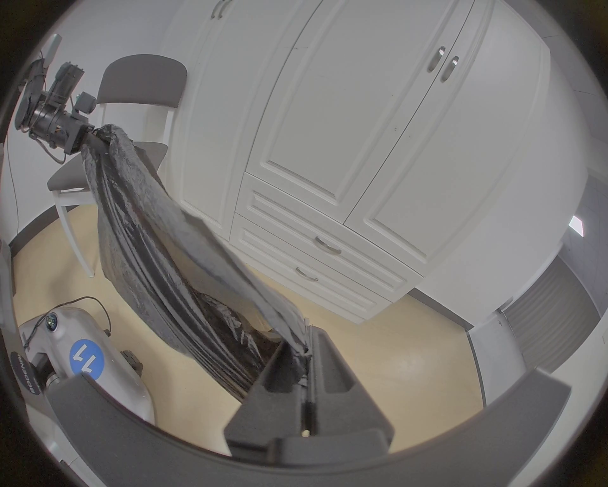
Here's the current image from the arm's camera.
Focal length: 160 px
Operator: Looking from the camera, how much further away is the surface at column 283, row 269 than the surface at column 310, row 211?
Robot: 183 mm.
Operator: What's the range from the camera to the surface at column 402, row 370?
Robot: 690 mm.
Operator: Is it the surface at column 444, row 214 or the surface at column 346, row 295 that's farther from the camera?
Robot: The surface at column 346, row 295.
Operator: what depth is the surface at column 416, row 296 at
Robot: 1250 mm.
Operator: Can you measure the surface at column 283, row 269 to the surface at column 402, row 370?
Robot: 871 mm.
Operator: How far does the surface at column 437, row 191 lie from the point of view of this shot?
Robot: 399 mm.
